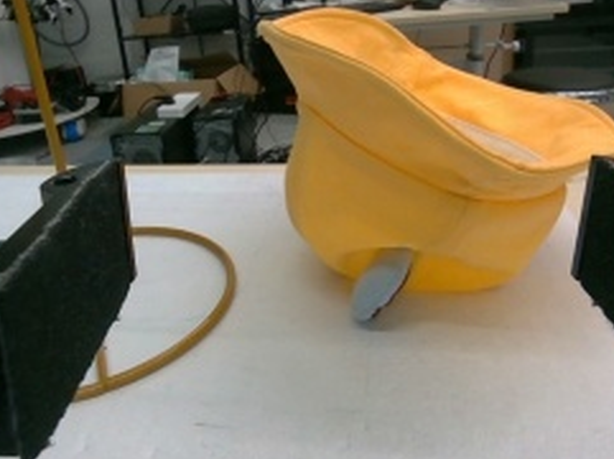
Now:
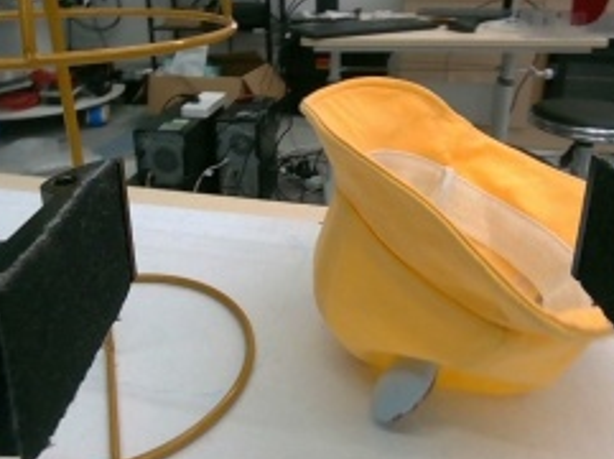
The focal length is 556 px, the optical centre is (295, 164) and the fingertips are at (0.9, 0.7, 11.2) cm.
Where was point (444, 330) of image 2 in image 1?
[410, 210]
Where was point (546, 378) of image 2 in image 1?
[516, 263]
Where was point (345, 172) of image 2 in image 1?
[302, 69]
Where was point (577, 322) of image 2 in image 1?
[544, 164]
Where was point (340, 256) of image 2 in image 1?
[307, 161]
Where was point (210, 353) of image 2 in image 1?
[192, 285]
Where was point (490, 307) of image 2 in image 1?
[451, 174]
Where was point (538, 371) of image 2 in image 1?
[507, 248]
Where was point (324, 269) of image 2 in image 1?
[294, 179]
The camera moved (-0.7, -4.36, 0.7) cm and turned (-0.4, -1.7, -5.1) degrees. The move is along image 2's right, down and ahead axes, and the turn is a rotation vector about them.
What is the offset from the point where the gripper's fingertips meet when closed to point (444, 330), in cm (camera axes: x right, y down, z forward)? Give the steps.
Match in image 1: (410, 210)
Lens distortion: small
Corrected for the turn = (410, 210) rotated by (0.4, 1.7, 5.1) degrees = (423, 217)
Shift in y = 217 - 330 = -113 px
Pixels from centre = 217 - 164 = 53 px
Depth = (focal length × move down - pixels from centre × move ahead) / shift = (556 × (-4.36) - 53 × 0.7) / (-113) = (-2424.16 - 37.1) / (-113) = -2461.26 / (-113) = 21.8 cm
Right of the camera = (x - centre x) × depth / focal length = (444 - 295) × 21.8 / 556 = 5.8 cm
Down from the camera = (y - centre y) × depth / focal length = (330 - 164) × 21.8 / 556 = 6.5 cm
Offset = (right, down, depth) - fingertips = (5.8, 6.5, 21.8) - (0.9, 0.7, 11.2) = (4.9, 5.8, 10.6) cm
Between the fingers? no
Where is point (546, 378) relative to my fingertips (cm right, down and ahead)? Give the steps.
Match in image 1: (516, 263)
Lens distortion: small
Corrected for the turn = (516, 263) rotated by (0.4, 1.7, 5.1) degrees = (525, 280)
Shift in y = 280 - 378 = -98 px
Pixels from centre = 280 - 164 = 116 px
Depth = (focal length × move down - pixels from centre × move ahead) / shift = (556 × (-4.36) - 116 × 0.7) / (-98) = (-2424.16 - 81.2) / (-98) = -2505.36 / (-98) = 25.6 cm
Right of the camera = (x - centre x) × depth / focal length = (546 - 295) × 25.6 / 556 = 11.6 cm
Down from the camera = (y - centre y) × depth / focal length = (378 - 164) × 25.6 / 556 = 9.9 cm
Offset = (right, down, depth) - fingertips = (11.6, 9.9, 25.6) - (0.9, 0.7, 11.2) = (10.7, 9.2, 14.4) cm
Between the fingers? no
